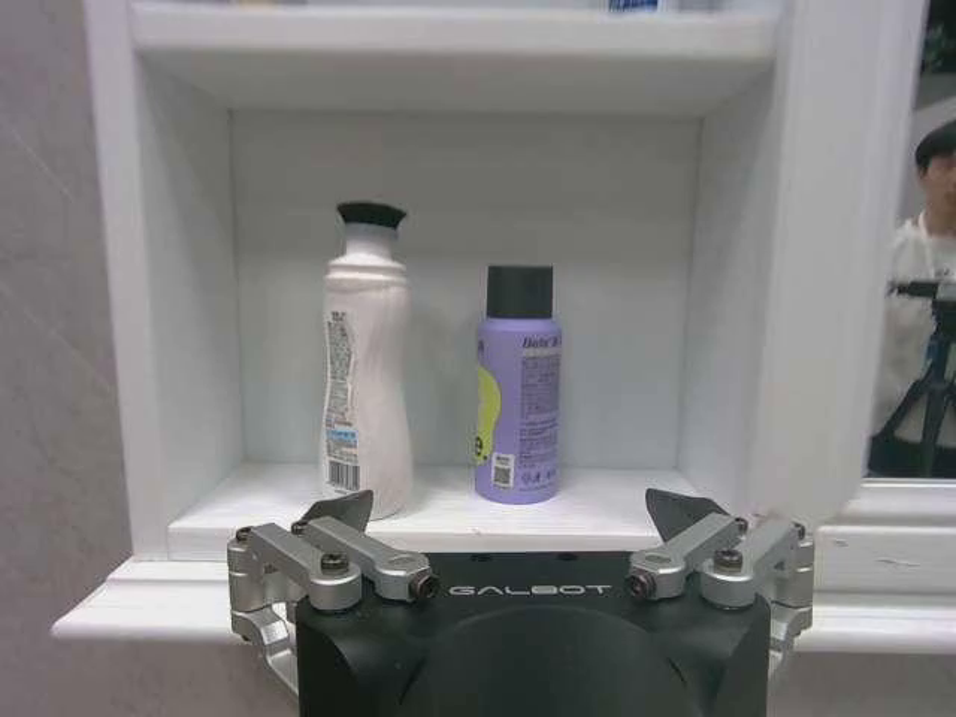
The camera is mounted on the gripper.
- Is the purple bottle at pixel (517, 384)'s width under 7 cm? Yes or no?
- Yes.
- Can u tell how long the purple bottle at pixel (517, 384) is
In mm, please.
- 120 mm.
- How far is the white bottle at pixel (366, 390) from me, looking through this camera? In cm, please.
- 26.9 cm.
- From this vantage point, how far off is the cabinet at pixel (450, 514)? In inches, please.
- 11.4 in.
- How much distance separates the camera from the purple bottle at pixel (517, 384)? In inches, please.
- 11.5 in.
